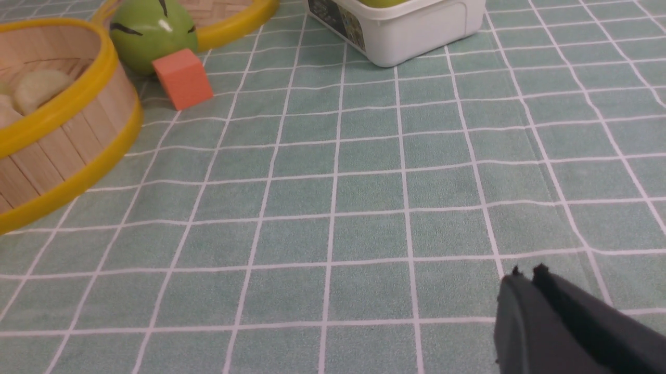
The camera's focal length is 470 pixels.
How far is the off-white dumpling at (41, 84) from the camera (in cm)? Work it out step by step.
True size ~ 4.4 cm
Endpoints: (15, 103), (59, 71)
Apparent size = sqrt((59 - 15)**2 + (103 - 71)**2) = 54 px
Depth = focal length * true size / apparent size = 470 * 4.4 / 54 = 38.3 cm
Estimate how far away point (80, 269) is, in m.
0.301
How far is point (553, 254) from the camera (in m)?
0.267
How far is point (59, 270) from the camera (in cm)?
30.3
